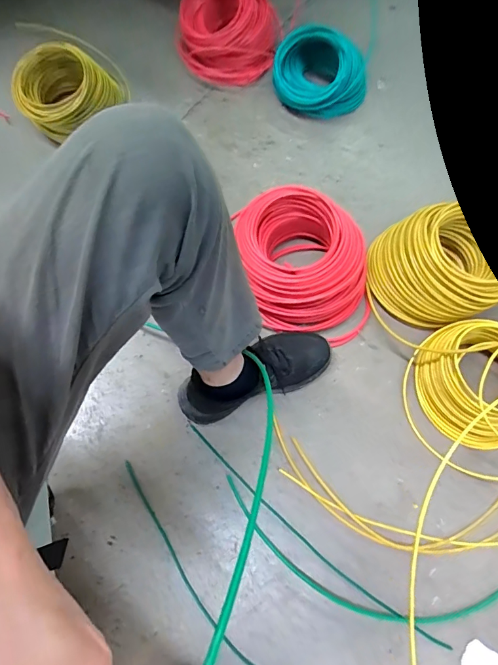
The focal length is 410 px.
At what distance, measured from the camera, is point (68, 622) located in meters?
0.21

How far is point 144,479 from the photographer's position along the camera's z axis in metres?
0.68

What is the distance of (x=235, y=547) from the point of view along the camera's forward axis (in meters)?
0.66

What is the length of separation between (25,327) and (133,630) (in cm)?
54.6

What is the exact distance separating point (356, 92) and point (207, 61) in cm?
37.0

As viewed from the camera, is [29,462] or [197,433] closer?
[29,462]

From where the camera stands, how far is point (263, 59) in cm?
102.1

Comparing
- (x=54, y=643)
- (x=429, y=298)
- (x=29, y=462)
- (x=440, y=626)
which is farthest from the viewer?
(x=429, y=298)

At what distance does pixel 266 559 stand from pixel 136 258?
57.2 cm

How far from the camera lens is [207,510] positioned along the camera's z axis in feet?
2.23

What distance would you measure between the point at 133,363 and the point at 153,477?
204 millimetres

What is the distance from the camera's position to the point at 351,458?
72.2 centimetres

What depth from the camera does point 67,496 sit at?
65.9 cm

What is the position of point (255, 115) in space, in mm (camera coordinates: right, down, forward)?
(16, -512, 967)

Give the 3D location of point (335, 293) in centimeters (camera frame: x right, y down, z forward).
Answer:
(15.7, -7.0, 73.8)

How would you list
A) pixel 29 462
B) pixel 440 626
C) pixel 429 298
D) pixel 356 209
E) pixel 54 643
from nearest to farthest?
pixel 54 643
pixel 29 462
pixel 440 626
pixel 429 298
pixel 356 209

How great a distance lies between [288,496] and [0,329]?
54.9cm

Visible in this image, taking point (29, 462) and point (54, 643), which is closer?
point (54, 643)

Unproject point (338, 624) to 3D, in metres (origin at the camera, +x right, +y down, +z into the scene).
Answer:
(0.139, 0.452, 0.635)

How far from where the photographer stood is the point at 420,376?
75.6cm

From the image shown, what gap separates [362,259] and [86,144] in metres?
0.57

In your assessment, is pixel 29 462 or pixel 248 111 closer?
pixel 29 462

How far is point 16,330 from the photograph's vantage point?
0.30 meters
